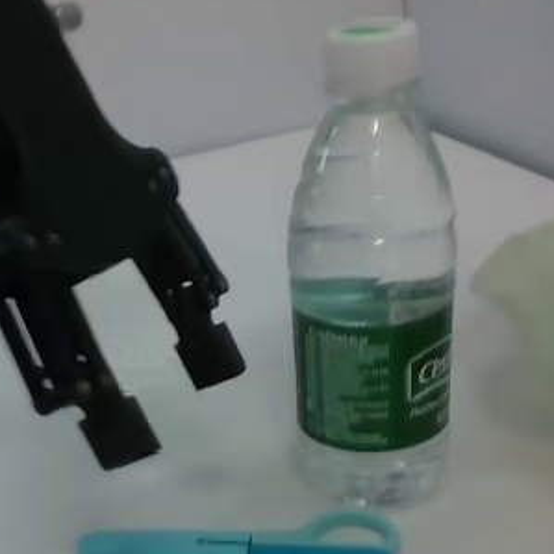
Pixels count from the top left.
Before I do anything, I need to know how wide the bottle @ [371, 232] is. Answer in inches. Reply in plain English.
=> The real-world width of the bottle @ [371, 232] is close to 2.3 in.
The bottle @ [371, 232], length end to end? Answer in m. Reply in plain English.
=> Taking its longest dimension, the bottle @ [371, 232] measures about 0.181 m.
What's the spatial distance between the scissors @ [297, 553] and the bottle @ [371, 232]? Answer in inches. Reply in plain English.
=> The 3D distance between the scissors @ [297, 553] and the bottle @ [371, 232] comes to 4.7 in.
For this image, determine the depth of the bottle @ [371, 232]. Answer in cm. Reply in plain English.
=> In camera coordinates, the bottle @ [371, 232] has a depth of 39.2 cm.
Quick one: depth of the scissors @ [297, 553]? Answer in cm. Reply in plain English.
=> The scissors @ [297, 553] is at a depth of 41.7 cm.
